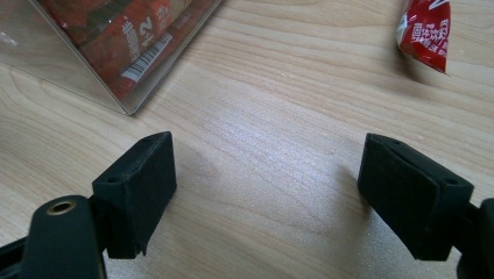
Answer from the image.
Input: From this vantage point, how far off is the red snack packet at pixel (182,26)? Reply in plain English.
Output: The red snack packet at pixel (182,26) sits about 12.4 cm away.
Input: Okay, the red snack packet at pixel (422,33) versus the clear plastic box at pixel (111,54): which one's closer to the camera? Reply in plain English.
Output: Looks like the clear plastic box.
